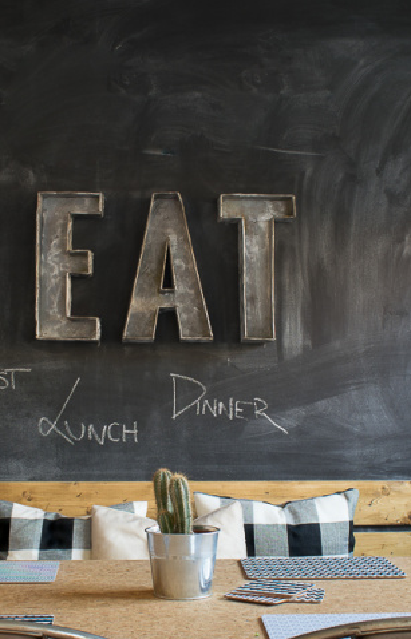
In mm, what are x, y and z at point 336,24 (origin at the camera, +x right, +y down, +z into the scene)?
(467, -1052, 3092)

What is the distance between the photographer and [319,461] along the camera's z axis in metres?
2.95

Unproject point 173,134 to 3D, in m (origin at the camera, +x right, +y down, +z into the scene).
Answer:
(-0.11, -0.65, 3.02)

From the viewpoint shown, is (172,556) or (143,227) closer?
(172,556)

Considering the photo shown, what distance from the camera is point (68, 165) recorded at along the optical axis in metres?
2.98

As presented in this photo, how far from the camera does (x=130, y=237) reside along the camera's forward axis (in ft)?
9.72

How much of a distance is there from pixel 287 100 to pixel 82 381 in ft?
4.06

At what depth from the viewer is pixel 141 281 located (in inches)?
115

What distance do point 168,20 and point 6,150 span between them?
0.74 m

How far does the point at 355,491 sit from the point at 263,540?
0.38 m

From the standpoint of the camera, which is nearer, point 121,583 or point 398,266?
point 121,583

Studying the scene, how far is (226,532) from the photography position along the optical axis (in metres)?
2.55

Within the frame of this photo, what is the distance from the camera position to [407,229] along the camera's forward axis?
9.99 ft

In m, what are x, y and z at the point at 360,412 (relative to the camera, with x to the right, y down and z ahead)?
(0.55, 0.33, 2.97)

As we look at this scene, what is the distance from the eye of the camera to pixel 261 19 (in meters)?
3.08

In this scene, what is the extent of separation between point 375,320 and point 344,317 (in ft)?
0.36

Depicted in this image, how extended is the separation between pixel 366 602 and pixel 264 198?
1.73m

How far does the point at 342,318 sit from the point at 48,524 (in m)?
1.24

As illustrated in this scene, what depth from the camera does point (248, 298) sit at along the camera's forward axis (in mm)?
2933

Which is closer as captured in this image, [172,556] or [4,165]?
[172,556]

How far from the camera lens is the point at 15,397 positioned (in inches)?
114
